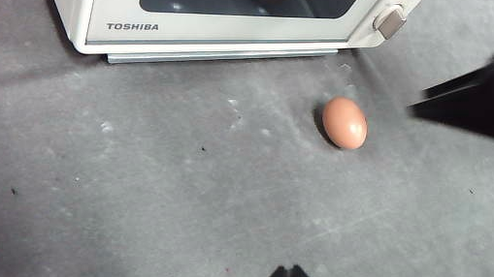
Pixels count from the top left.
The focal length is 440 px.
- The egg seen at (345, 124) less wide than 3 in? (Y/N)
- Y
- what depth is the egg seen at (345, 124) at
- 45.5 cm
